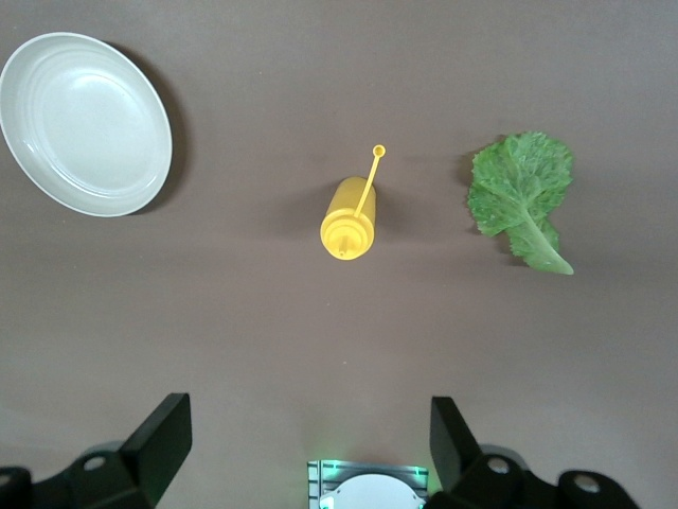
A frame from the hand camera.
If a vertical crop line were drawn between the yellow squeeze bottle located at (346,228) and the lettuce leaf, which side, left or right, should you keep to retain the lettuce leaf?

right

If the camera pans steadily, which direction, left or right, keeps the lettuce leaf in view the longest?

right

